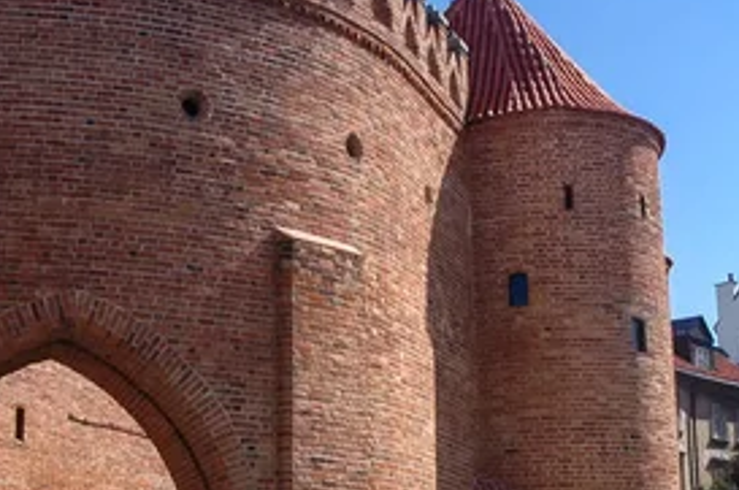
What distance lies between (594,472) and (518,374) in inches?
66.4

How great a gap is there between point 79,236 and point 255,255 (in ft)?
6.71

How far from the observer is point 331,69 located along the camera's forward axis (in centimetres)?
1792

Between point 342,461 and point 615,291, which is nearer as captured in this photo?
point 342,461

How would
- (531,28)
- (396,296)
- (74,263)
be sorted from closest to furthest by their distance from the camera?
(74,263) → (396,296) → (531,28)

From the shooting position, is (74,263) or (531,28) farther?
(531,28)

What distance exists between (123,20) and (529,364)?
26.4 ft

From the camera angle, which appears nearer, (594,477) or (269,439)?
(269,439)

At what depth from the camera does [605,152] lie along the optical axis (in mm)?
22119

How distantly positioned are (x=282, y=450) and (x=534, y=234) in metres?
6.94

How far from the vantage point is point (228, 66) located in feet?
55.1

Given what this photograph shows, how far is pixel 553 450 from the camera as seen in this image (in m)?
20.8

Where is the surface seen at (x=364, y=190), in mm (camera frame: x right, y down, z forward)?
(-70, -652, 18090)

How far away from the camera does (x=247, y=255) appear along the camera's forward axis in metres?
16.4

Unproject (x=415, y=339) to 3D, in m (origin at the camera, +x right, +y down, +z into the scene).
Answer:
(0.57, 1.19, 18.72)

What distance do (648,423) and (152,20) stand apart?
9.35m

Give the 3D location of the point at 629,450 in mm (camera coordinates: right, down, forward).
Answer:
(3580, 2851, 20920)

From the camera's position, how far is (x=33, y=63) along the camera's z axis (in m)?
15.7

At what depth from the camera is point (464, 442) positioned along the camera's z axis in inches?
802

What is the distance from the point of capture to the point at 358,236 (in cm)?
1780

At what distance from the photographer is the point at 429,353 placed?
1914 cm

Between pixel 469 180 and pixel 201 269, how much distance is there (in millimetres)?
6897

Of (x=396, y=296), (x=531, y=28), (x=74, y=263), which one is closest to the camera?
(x=74, y=263)
